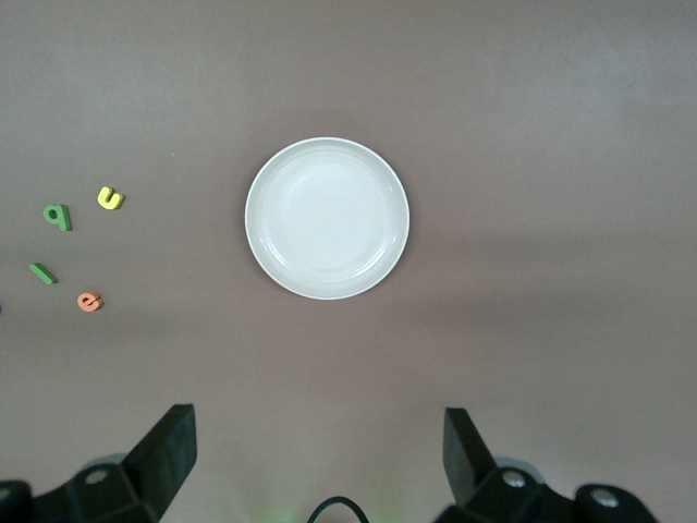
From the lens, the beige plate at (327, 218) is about 528 millimeters away.
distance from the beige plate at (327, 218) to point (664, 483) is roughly 656 millimeters
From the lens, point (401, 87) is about 494 millimeters away.
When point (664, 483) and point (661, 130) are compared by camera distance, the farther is point (664, 483).
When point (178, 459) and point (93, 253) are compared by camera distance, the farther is point (93, 253).
